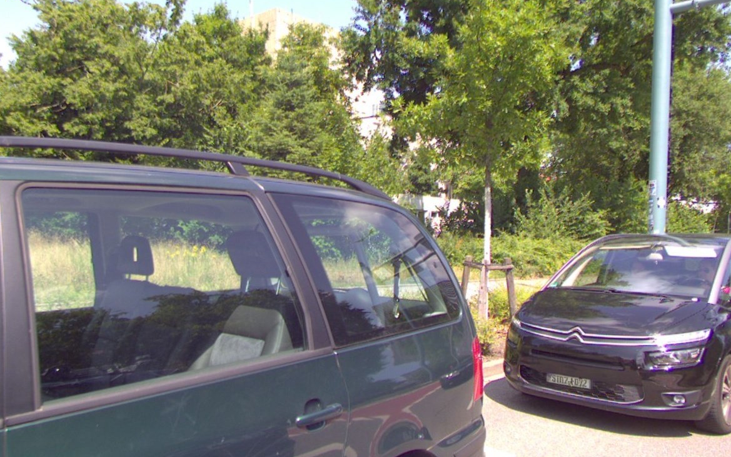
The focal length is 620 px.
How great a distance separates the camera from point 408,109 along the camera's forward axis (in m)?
8.80

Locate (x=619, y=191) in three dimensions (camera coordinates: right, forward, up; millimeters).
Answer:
(10315, 27546, 1461)

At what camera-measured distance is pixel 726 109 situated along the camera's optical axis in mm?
35655

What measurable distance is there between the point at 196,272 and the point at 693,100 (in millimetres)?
37798

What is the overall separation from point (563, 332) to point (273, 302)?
295cm

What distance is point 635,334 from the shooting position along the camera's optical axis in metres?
5.23

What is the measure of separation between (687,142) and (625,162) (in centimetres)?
397

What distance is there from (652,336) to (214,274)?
4.14 m

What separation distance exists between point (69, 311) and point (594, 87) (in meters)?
24.1

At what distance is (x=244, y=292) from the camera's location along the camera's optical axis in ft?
11.6

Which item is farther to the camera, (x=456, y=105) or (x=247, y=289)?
(x=456, y=105)

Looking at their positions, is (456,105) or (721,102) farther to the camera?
(721,102)

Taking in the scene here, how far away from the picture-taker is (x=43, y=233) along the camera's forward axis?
1374 millimetres

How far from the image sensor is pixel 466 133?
9040 mm

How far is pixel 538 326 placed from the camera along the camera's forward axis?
5.74 metres

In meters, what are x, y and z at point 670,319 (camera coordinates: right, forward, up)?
(2.32, 5.18, -0.68)

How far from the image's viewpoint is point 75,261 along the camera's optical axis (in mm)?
1516

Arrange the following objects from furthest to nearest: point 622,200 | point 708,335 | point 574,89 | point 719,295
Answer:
point 622,200 > point 574,89 > point 719,295 > point 708,335

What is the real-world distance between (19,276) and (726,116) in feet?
136

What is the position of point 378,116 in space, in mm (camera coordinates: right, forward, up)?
(155, 9330, 1592)

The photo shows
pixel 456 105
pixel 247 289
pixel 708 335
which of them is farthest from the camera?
pixel 456 105

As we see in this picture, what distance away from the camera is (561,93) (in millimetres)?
24903

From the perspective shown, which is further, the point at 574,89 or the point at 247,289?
the point at 574,89
